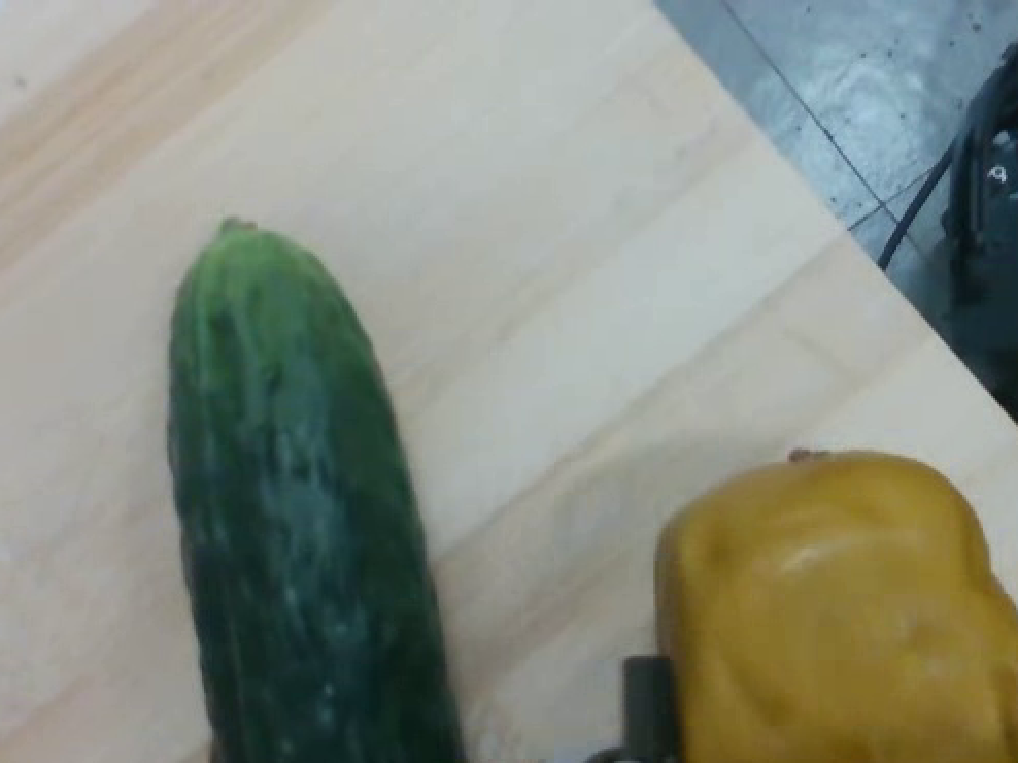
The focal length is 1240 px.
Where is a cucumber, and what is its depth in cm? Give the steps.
Pixel: (301, 599)
Edge pixels: (191, 608), (427, 568)
Size in the image = sqrt((427 - 191)^2 + (608 - 568)^2) = 239 px
True size: about 3.6 cm
Depth = focal length * true size / size in the image = 1240 * 3.6 / 239 = 18.7 cm
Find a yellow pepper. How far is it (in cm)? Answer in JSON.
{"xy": [847, 683], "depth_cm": 16.3}
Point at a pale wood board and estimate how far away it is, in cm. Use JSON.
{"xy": [582, 248], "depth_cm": 22.9}
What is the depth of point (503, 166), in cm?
23.1
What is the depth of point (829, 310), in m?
0.225
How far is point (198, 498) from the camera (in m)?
0.192
